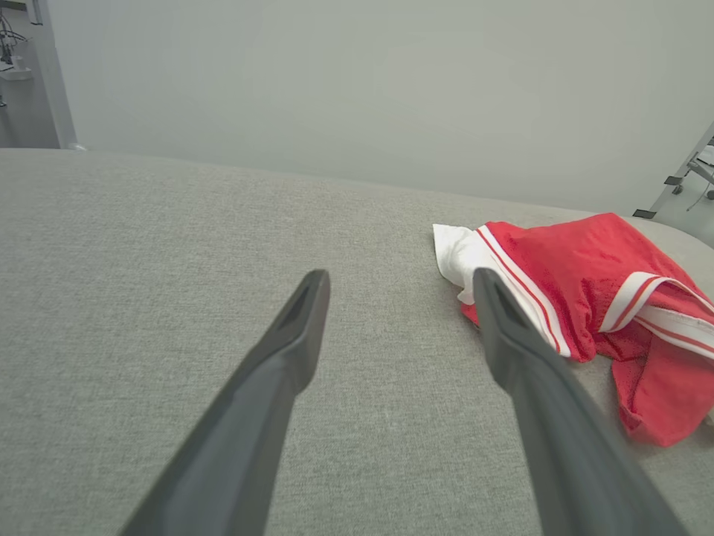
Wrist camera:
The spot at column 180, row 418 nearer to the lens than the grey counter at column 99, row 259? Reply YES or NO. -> YES
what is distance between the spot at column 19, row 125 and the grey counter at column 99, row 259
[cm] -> The distance is about 133.5cm.
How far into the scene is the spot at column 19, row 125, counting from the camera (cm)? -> Approximately 116.1cm.
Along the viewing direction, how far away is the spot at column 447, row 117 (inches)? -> I'd estimate 24.5in.
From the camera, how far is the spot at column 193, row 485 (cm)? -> Roughly 5.6cm.
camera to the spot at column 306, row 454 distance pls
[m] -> Roughly 0.187m.
